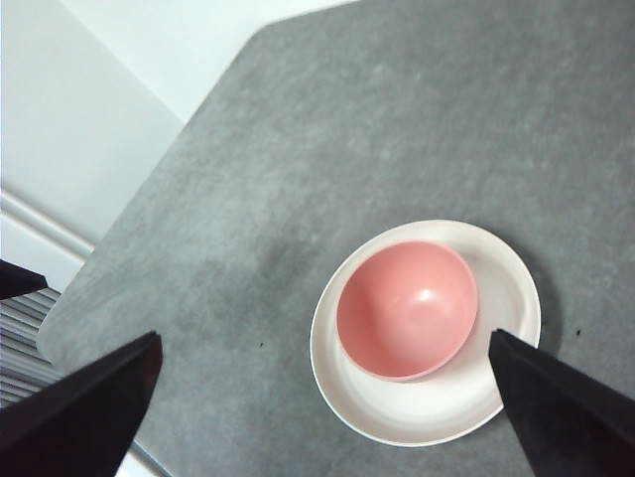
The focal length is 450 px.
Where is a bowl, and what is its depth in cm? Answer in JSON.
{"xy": [409, 302], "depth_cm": 41.3}
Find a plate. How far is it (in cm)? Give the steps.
Pixel: (442, 406)
Endpoints: (364, 435), (481, 227)
Apparent size = sqrt((481 - 364)**2 + (435 - 227)**2) = 239 px
True size ~ 20.0 cm
Distance from the camera = focal length * true size / apparent size = 450 * 20.0 / 239 = 37.7 cm
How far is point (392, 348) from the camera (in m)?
0.39
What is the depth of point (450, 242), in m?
0.42
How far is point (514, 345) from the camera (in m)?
0.11
